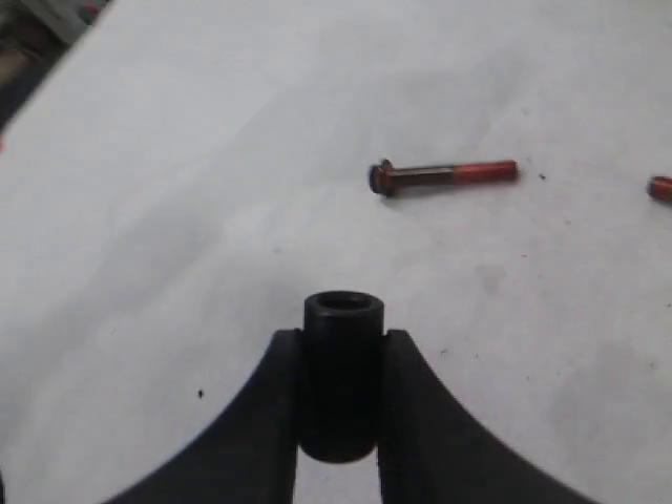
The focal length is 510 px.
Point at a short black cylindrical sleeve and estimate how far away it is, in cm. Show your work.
Pixel: (341, 394)
Opposite edges: (338, 462), (343, 291)
Span in the image = sqrt((343 - 338)**2 + (462 - 291)**2) = 171 px
True span ~ 3.6 cm
Depth = focal length * true span / span in the image = 510 * 3.6 / 171 = 10.7 cm
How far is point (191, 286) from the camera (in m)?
0.294
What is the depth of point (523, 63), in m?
0.270
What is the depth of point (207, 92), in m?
0.380
